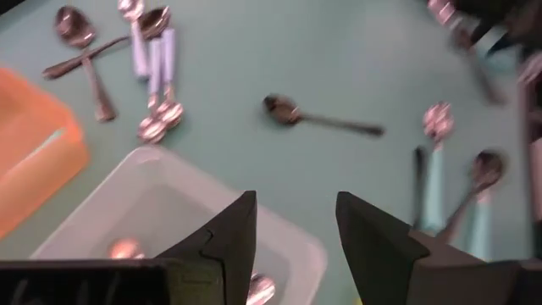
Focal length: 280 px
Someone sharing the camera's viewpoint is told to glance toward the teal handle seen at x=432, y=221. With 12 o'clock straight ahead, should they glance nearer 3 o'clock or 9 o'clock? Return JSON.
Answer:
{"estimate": "3 o'clock"}
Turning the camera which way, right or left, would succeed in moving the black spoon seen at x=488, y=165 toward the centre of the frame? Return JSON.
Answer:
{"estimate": "right"}
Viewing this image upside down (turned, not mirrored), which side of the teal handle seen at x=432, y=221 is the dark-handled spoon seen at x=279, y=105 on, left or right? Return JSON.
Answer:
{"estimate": "right"}
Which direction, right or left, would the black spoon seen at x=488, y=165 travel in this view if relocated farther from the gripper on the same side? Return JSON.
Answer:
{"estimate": "right"}
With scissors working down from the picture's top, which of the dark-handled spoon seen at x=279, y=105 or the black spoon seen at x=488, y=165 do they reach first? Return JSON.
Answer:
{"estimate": "the dark-handled spoon"}
